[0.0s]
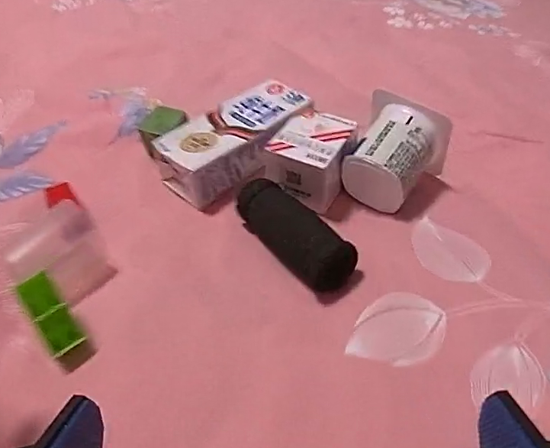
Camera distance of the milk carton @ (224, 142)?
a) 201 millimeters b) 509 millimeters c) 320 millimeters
c
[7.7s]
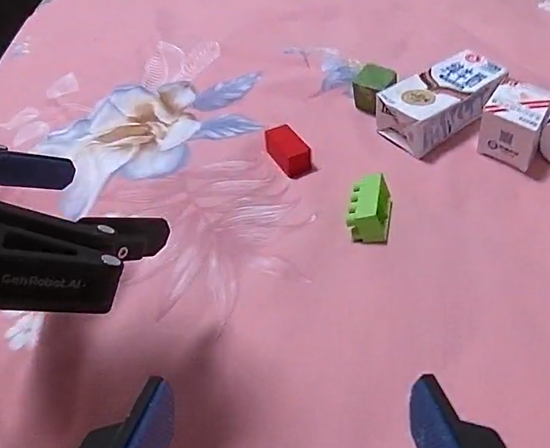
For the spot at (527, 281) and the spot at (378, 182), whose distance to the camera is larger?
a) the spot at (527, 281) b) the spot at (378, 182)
b
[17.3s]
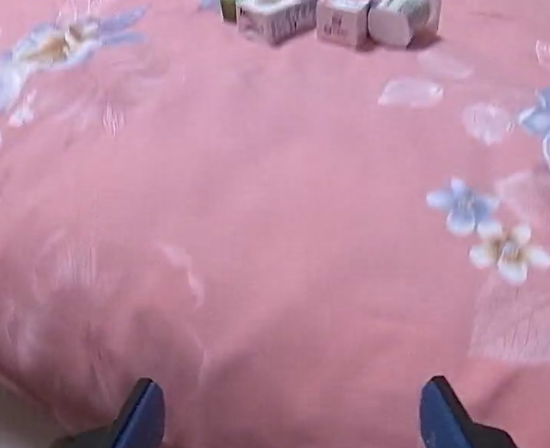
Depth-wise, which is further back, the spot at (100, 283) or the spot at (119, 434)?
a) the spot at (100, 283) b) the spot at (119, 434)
a
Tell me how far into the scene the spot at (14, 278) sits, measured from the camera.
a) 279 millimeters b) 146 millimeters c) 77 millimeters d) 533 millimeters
a
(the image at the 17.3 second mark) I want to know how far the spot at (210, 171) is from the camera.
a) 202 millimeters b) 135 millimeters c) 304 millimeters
c
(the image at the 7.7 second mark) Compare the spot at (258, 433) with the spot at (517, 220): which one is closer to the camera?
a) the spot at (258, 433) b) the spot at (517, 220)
a
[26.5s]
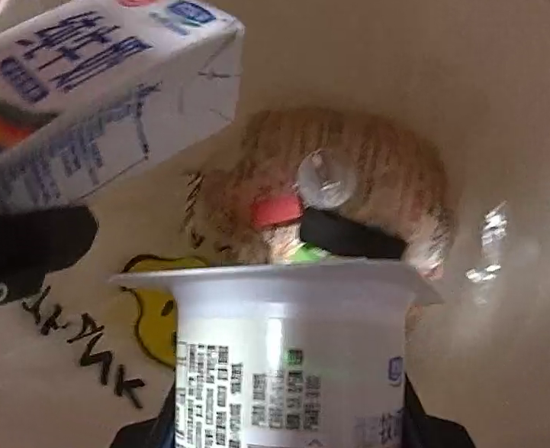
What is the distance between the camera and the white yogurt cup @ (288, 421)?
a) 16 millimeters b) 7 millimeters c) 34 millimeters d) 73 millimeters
d
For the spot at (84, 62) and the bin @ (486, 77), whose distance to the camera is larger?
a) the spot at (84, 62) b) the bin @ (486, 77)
b
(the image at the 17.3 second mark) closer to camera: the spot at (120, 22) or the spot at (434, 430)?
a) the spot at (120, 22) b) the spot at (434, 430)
b
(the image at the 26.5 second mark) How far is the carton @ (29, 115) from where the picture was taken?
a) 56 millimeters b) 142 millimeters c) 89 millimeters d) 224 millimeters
c
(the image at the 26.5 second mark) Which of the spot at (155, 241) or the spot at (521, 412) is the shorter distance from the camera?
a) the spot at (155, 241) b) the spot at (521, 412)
b
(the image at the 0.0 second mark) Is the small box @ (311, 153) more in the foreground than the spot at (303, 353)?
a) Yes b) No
b
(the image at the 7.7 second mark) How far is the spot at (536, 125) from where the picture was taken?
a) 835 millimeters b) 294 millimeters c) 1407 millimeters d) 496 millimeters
b
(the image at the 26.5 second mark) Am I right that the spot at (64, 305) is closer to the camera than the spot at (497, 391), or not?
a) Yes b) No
b
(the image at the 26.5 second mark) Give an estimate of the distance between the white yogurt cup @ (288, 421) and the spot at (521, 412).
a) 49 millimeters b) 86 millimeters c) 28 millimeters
b
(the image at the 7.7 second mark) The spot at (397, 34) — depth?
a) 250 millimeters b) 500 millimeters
b
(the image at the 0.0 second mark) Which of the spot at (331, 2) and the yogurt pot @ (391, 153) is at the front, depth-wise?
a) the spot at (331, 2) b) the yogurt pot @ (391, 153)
b
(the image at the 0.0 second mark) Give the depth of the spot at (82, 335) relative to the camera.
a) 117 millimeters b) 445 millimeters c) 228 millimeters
c
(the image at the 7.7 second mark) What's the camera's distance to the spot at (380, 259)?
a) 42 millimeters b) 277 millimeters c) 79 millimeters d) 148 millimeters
b
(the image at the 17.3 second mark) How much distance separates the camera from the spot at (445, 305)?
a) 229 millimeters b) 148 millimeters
a
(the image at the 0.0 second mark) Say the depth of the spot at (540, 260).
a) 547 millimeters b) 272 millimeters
b
